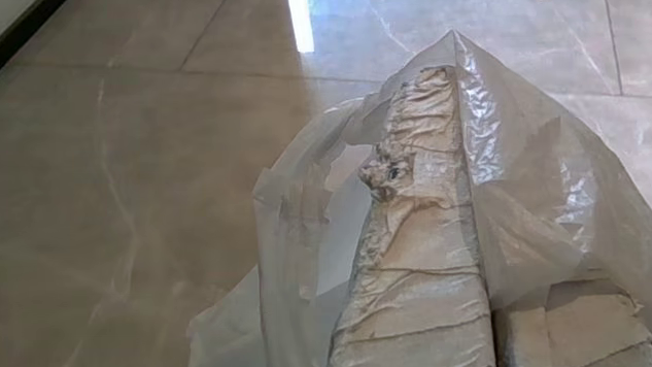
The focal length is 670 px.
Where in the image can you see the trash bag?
(569, 209)

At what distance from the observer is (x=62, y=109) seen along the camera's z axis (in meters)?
1.25

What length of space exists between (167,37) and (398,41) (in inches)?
18.62

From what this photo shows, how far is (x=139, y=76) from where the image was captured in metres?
1.29

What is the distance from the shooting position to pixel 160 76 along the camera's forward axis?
1.29m

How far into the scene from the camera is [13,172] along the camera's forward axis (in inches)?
44.98

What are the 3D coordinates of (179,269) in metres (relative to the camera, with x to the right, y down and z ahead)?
(-0.198, 0.116, 0.961)

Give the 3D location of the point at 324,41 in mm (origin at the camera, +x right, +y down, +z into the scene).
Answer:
(-1, -282, 1314)

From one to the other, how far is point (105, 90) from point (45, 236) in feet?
1.14

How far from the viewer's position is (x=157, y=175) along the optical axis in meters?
1.10

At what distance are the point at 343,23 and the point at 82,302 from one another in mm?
725

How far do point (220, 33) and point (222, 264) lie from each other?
59.1 cm

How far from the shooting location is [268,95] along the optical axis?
120.9 cm

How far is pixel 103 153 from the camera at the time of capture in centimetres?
115.0

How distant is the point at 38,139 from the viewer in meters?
1.20
